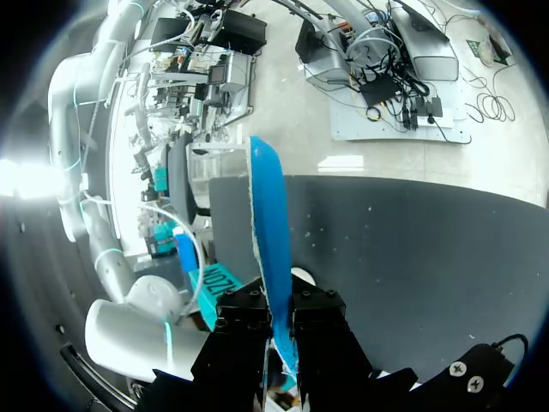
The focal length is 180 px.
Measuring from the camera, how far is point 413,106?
545mm

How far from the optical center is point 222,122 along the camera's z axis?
202.5 centimetres

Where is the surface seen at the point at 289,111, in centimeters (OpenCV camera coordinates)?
(7.3, -79.4, 127.4)

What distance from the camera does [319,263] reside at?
340 mm

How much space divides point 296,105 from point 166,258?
191.4 cm

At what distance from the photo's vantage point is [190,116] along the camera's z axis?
253.5cm

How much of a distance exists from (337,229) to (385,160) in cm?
76.5

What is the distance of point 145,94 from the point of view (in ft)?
3.344

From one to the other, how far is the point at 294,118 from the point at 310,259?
1.207 meters

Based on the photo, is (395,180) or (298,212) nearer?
(395,180)

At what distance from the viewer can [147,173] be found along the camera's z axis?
117.3 cm

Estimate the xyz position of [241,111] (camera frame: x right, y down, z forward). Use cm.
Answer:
(-40.5, -104.9, 165.3)

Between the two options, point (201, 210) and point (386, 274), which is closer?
point (386, 274)

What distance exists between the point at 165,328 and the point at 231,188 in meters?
0.477

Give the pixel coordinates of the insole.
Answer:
[268,233]

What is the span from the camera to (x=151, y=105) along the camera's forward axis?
2391 mm

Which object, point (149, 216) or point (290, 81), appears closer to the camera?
point (290, 81)

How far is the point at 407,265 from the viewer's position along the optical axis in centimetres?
21.0
